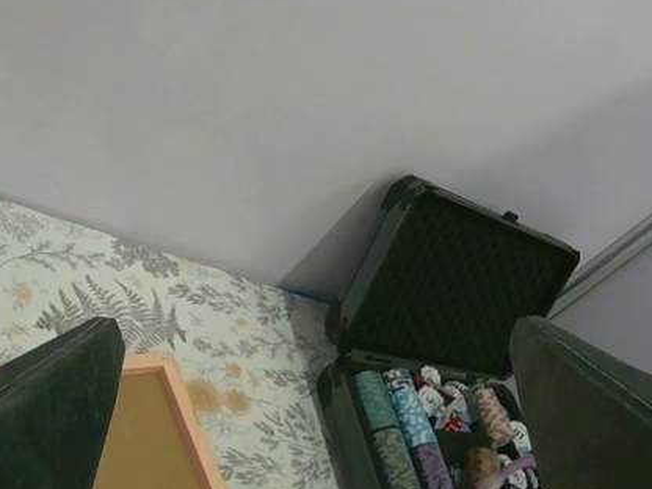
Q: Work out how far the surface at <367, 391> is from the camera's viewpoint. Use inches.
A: Maybe 29.0 in.
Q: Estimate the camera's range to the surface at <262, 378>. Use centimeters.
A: 73.3 cm or so.
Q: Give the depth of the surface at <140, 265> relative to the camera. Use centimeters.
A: 72.6 cm.
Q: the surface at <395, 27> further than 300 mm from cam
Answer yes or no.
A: yes
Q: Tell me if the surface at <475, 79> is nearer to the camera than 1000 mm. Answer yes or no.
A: yes
